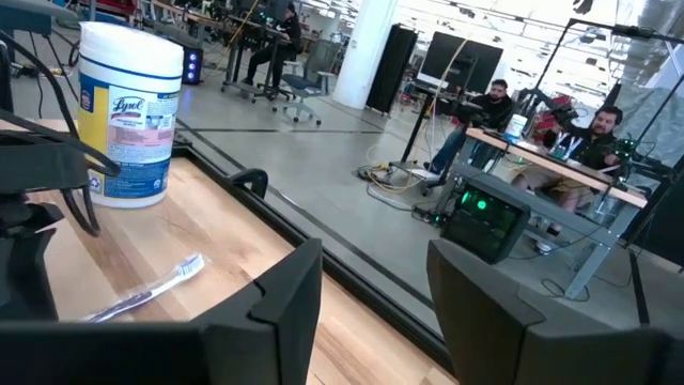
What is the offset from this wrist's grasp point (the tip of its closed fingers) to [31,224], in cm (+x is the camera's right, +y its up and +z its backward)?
(-26.5, -0.6, -17.4)

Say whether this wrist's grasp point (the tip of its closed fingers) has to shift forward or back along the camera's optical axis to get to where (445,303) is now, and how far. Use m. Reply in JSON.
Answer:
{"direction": "back", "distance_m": 0.019}

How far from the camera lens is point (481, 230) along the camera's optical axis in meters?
2.699

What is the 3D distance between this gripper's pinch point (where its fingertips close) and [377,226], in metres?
2.592

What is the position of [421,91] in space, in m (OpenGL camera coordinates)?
(0.812, 1.045, -3.547)

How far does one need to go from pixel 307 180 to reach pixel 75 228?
265.6 centimetres

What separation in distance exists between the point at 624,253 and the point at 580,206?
202.9cm

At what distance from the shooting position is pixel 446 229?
9.412ft

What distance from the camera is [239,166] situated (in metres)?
2.887

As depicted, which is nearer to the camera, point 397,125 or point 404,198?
point 404,198

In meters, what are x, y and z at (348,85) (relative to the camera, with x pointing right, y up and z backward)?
(0.125, 1.987, -6.354)

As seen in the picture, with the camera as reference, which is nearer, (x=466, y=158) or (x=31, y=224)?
(x=31, y=224)

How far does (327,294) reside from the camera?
1.427 ft

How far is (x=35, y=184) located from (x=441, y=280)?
301 mm

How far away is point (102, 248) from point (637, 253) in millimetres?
5297

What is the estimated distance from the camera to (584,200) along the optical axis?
2580mm

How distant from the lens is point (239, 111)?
431.0 centimetres

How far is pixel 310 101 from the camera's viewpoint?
6100 mm

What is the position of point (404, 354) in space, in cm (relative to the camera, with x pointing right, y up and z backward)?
(6.9, -17.8, -38.4)

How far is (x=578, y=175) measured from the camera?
2.412 m

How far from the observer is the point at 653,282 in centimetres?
338.7

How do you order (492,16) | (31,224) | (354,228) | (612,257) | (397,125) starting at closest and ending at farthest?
(31,224) < (354,228) < (612,257) < (492,16) < (397,125)

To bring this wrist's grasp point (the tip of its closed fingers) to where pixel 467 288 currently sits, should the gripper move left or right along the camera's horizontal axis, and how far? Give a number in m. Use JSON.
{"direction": "right", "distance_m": 0.018}

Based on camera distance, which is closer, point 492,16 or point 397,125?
point 492,16

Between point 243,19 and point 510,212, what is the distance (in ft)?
13.171

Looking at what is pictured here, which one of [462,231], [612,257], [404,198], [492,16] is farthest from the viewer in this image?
[492,16]

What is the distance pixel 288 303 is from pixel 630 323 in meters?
3.326
